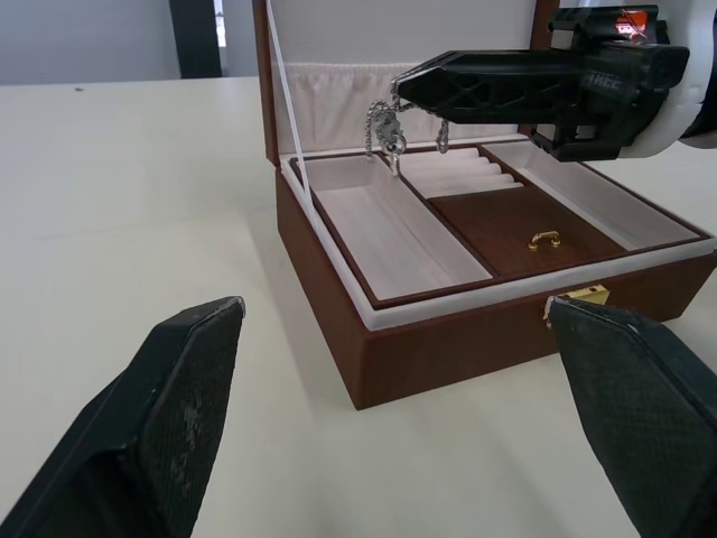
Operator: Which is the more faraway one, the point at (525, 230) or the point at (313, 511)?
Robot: the point at (525, 230)
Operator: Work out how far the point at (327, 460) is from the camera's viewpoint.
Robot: 19.2 centimetres
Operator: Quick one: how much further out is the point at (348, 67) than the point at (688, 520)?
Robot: 25.4 centimetres
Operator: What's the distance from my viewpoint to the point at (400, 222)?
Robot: 28.0 centimetres
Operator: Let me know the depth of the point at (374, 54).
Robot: 32.1 centimetres
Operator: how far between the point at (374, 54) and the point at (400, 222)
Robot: 13.3 centimetres
